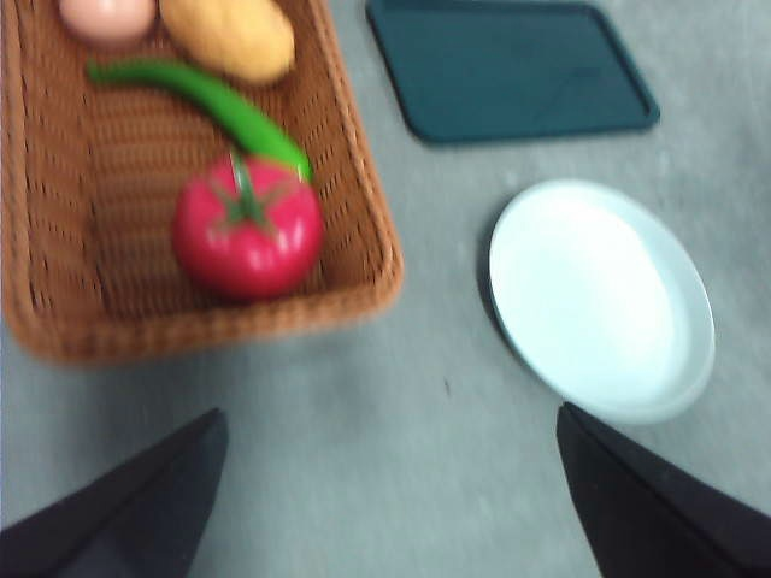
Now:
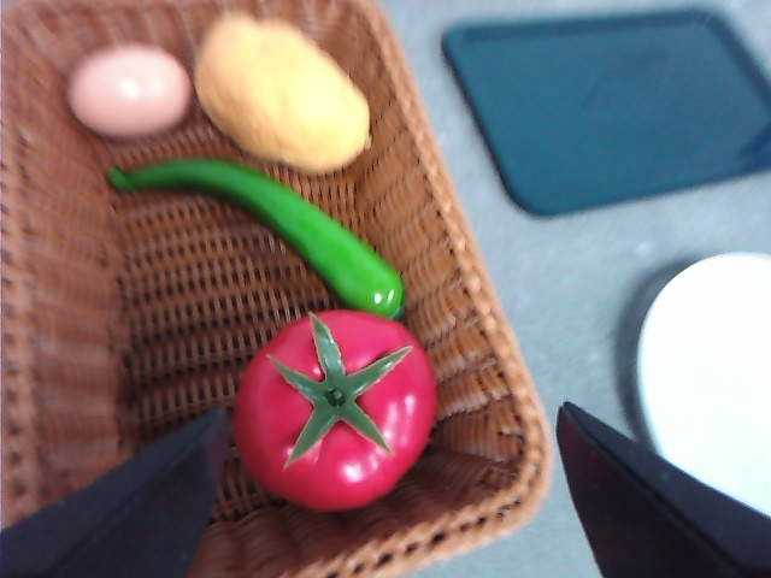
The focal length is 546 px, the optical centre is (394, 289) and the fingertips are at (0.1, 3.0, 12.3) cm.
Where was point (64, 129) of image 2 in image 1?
[54, 29]
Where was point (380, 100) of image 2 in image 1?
[304, 32]
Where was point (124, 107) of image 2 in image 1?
[101, 16]
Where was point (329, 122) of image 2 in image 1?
[261, 38]
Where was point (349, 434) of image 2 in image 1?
[254, 229]
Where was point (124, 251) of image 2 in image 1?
[95, 130]
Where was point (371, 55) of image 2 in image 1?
out of view
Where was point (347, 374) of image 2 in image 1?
[256, 193]
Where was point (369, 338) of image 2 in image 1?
[274, 176]
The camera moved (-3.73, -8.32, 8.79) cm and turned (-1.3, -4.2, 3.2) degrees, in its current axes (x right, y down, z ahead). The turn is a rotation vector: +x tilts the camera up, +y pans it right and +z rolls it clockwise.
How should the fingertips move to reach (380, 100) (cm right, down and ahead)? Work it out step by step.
In image 1: (304, 32)
Lens distortion: small
With the camera's turn undone = (304, 32) rotated by (1.3, 4.2, -3.2) degrees = (329, 24)
Disparity in y = 24 - 100 = -76 px
Pixels from centre = 24 - 289 = -265 px
Depth = (focal length * move down - pixels from centre * move ahead) / disparity = (546 * (-8.32) - (-265) * 8.79) / (-76) = (-4542.72 - (-2329.35)) / (-76) = -2213.37 / (-76) = 29.1 cm
Right of the camera = (x - centre x) * depth / focal length = (380 - 394) * 29.1 / 546 = -0.7 cm
Down from the camera = (y - centre y) * depth / focal length = (100 - 289) * 29.1 / 546 = -10.1 cm
Offset = (right, down, depth) - fingertips = (-0.7, -10.1, 29.1) - (0.1, 3.0, 12.3) = (-0.8, -13.1, 16.8) cm
Is that point where the fingertips would close? no
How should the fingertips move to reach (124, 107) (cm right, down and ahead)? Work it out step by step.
In image 1: (101, 16)
Lens distortion: small
With the camera's turn undone = (101, 16) rotated by (1.3, 4.2, -3.2) degrees = (133, 26)
Disparity in y = 26 - 107 = -81 px
Pixels from centre = 26 - 289 = -263 px
Depth = (focal length * move down - pixels from centre * move ahead) / disparity = (546 * (-8.32) - (-263) * 8.79) / (-81) = (-4542.72 - (-2311.77)) / (-81) = -2230.95 / (-81) = 27.5 cm
Right of the camera = (x - centre x) * depth / focal length = (124 - 394) * 27.5 / 546 = -13.6 cm
Down from the camera = (y - centre y) * depth / focal length = (107 - 289) * 27.5 / 546 = -9.2 cm
Offset = (right, down, depth) - fingertips = (-13.6, -9.2, 27.5) - (0.1, 3.0, 12.3) = (-13.7, -12.2, 15.2) cm
Is that point where the fingertips would close? no
